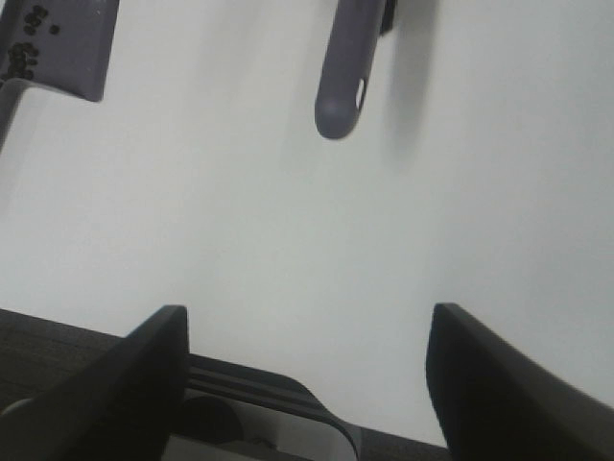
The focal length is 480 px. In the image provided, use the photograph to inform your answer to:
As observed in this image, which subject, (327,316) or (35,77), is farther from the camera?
(35,77)

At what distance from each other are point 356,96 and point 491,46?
0.192 metres

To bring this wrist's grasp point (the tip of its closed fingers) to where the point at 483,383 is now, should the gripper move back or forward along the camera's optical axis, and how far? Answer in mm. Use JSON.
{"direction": "back", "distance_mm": 31}

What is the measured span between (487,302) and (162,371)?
1.085 feet

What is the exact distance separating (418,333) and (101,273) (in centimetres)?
28.2

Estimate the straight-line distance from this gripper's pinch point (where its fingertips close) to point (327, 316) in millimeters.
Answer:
283

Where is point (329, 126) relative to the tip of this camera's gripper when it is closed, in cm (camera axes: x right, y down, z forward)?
(1.3, -8.2, 15.9)

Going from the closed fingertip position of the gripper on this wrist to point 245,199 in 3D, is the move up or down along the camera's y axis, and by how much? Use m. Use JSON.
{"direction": "up", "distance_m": 0.044}

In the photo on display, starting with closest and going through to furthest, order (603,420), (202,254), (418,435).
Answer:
(603,420)
(418,435)
(202,254)

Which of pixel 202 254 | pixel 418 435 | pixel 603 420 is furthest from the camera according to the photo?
pixel 202 254

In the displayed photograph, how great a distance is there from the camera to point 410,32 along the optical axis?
41.6cm

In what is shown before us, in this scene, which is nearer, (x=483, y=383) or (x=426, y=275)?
(x=483, y=383)

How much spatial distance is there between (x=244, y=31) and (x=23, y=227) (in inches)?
10.80

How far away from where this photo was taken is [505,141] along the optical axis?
0.392 m

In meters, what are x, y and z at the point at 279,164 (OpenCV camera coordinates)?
(-0.024, -0.043, 0.420)

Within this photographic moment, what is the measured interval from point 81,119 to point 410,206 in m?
0.315

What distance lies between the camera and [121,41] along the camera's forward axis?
18.08 inches

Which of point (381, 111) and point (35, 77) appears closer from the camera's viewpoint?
point (381, 111)

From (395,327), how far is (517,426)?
0.320 m

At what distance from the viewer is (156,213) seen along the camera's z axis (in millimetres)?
433

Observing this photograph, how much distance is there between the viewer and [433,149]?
0.400 meters

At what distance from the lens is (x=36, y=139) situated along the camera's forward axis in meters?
0.461

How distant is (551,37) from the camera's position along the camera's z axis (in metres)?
0.396

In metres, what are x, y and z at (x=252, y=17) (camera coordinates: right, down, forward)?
(-0.050, -0.179, 0.442)

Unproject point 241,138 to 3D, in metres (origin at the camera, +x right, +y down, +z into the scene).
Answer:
(-0.059, -0.067, 0.428)

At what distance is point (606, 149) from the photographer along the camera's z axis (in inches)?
14.91

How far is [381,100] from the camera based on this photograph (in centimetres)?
41.2
